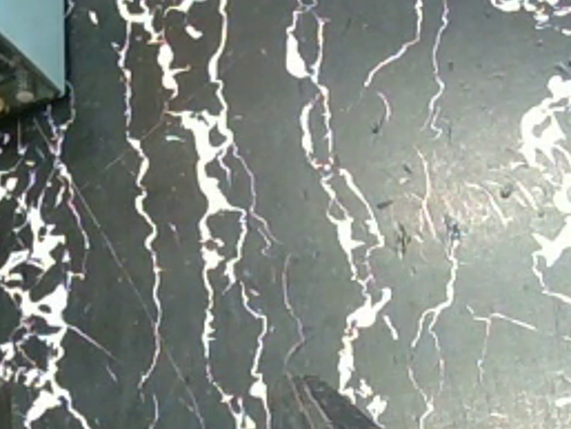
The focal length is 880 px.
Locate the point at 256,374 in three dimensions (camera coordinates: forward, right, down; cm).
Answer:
(38.4, -1.3, 7.1)

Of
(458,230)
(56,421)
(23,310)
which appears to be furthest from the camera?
(23,310)

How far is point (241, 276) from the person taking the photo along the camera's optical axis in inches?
15.96

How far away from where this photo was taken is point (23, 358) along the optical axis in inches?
16.82

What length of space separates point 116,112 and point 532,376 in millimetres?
252

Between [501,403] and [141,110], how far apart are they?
237mm

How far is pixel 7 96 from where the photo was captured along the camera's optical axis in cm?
46.3

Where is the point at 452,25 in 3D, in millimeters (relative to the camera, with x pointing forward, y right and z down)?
(422, 75, -86)

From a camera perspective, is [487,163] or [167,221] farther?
[167,221]

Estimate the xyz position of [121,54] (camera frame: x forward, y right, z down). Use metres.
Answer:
(0.484, -0.091, -0.088)

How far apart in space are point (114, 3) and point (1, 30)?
0.087m

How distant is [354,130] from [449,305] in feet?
0.319

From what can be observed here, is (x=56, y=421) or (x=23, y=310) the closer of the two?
(x=56, y=421)

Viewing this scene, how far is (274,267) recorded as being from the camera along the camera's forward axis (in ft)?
1.317

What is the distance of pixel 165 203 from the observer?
1.427ft

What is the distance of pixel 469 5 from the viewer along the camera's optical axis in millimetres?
423

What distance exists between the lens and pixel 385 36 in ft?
1.415

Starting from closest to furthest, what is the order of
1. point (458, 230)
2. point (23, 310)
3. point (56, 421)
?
point (458, 230)
point (56, 421)
point (23, 310)

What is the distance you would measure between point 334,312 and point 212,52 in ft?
0.528

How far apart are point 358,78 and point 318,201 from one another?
0.064 m

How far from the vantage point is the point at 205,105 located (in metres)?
0.451

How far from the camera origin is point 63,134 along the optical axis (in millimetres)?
476
